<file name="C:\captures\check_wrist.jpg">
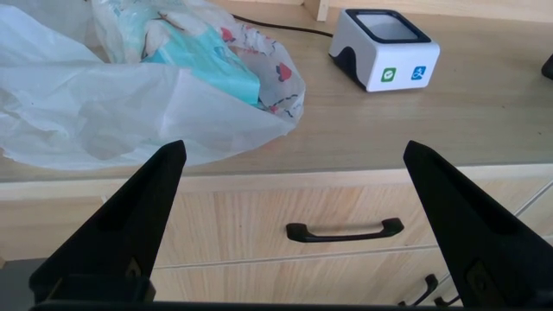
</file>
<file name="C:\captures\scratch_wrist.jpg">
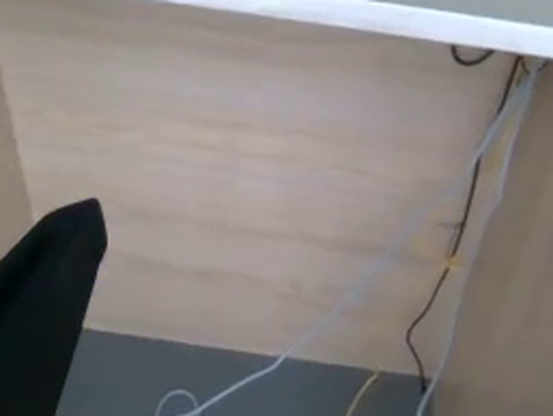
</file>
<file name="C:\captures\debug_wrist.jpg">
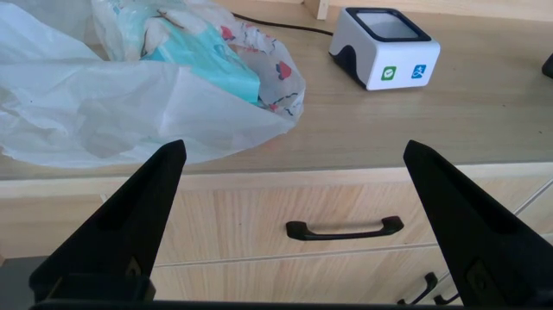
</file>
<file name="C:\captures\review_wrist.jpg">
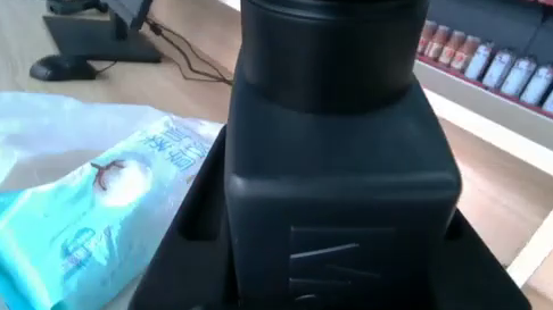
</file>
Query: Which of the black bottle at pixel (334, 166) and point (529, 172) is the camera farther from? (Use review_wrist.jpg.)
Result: point (529, 172)
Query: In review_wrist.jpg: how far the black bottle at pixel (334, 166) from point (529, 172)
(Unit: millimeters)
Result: 450
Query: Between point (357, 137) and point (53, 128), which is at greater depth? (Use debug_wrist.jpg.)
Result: point (357, 137)
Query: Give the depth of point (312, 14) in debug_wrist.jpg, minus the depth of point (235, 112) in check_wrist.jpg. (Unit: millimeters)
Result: 384
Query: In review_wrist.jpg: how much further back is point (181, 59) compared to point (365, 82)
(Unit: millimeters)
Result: 704
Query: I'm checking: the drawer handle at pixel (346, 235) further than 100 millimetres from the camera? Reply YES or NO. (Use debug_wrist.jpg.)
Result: YES
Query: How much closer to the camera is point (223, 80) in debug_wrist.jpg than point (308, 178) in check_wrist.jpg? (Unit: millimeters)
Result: 35
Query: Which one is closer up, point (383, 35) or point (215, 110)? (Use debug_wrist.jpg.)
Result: point (215, 110)
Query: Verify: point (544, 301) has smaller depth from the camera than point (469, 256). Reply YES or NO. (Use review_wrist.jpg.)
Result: NO
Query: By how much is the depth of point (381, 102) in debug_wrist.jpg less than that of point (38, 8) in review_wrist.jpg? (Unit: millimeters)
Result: 445
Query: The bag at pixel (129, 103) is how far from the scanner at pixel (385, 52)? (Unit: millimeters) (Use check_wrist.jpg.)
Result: 273
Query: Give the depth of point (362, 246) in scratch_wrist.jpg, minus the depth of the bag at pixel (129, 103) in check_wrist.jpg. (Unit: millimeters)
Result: 972
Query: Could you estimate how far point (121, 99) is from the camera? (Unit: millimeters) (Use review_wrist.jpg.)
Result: 561
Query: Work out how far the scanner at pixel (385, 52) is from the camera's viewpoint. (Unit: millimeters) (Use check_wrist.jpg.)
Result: 318
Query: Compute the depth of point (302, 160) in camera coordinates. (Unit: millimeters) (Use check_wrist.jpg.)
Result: 263
